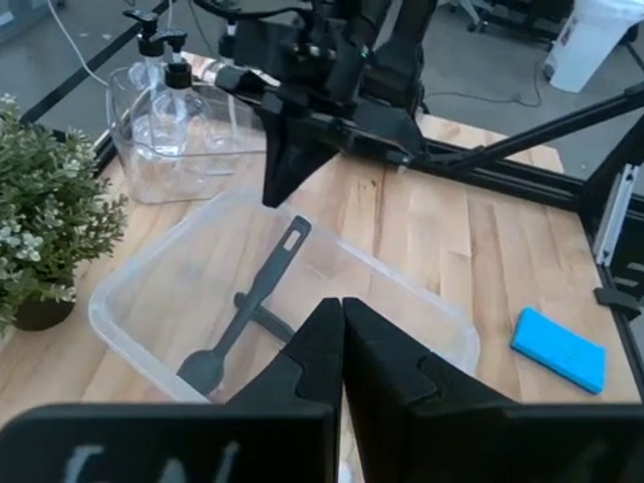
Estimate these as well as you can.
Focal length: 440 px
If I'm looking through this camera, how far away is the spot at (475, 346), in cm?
approximately 33.8 centimetres

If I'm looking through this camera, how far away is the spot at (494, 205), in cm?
approximately 70.4 centimetres

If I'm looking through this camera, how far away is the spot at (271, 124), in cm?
approximately 34.6 centimetres

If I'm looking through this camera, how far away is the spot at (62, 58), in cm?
approximately 225.9 centimetres

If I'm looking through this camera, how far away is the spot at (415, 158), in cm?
approximately 71.2 centimetres

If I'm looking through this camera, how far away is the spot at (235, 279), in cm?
approximately 51.1 centimetres

